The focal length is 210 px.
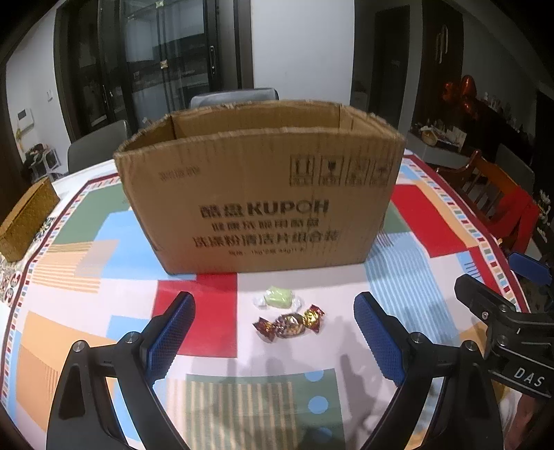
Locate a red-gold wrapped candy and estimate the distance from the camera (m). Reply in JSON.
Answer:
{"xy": [289, 324], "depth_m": 0.173}

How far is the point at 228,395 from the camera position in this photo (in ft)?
0.46

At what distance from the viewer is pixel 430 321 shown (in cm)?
17.5

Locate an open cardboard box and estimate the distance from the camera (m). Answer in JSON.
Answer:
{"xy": [263, 204], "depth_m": 0.163}

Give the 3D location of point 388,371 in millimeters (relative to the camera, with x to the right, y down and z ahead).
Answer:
(46, 55, 64)

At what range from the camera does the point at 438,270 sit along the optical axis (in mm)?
221

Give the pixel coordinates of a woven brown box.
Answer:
(26, 222)

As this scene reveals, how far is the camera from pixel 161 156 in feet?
0.41

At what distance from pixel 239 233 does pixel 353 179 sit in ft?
0.34

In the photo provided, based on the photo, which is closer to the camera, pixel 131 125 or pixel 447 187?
pixel 447 187

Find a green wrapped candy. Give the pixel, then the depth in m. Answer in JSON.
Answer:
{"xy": [277, 297], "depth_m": 0.201}

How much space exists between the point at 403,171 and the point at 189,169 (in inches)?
18.22

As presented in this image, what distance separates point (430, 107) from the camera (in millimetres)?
1580

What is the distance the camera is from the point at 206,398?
0.14 meters

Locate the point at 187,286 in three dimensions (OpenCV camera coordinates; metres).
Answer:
(-0.097, 0.057, 0.218)

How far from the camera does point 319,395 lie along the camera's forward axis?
0.459 ft

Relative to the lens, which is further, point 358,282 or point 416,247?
point 416,247

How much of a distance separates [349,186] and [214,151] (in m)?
0.10

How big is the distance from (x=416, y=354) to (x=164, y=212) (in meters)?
0.19

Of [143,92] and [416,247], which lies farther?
[143,92]

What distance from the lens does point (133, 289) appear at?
0.695 feet
